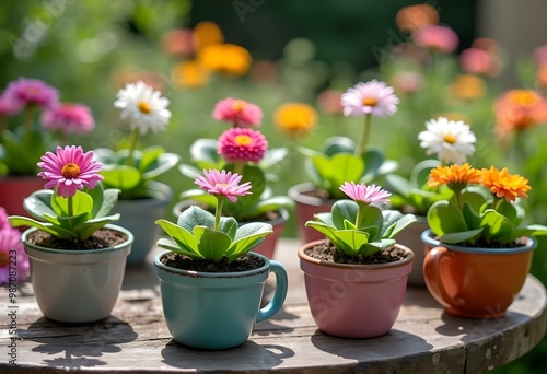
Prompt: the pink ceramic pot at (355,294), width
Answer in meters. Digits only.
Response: 0.089

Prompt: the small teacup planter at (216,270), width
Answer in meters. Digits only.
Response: 0.115

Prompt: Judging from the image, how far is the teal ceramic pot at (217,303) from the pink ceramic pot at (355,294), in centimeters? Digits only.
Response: 13.1

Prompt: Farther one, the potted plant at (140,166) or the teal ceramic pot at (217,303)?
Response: potted plant

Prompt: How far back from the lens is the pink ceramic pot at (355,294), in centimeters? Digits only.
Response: 126.6

